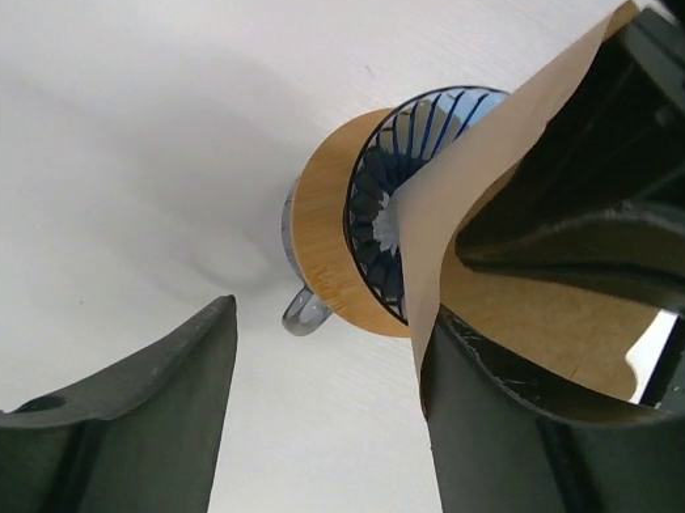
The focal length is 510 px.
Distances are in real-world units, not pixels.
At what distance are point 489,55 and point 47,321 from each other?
0.364m

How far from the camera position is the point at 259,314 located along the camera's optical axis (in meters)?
0.353

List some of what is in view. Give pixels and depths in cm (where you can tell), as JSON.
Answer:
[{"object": "wooden ring", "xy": [328, 234]}, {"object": "dripper", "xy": [380, 216], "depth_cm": 19.8}, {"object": "grey mug", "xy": [300, 306], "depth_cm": 35.5}, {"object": "coffee filter", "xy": [521, 314], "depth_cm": 18.5}]

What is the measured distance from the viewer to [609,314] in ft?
0.579

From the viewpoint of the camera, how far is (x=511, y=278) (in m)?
0.186

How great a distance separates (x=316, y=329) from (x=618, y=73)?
0.262 meters

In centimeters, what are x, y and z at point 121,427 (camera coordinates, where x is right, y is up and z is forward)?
(-2.9, -2.3, 6.7)

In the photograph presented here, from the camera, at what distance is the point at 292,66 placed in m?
0.356

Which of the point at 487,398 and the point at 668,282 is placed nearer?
the point at 487,398

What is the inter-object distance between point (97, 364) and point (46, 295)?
0.184 ft

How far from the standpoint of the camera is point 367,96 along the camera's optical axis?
36.6 centimetres

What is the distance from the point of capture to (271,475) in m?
0.357

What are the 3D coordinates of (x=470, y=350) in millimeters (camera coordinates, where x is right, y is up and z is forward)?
(25, -18, 101)

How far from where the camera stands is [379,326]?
26.5 cm

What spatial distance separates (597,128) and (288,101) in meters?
0.250

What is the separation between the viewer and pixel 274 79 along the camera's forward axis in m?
0.353

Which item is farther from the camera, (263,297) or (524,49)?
(524,49)

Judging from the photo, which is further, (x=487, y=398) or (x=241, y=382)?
(x=241, y=382)
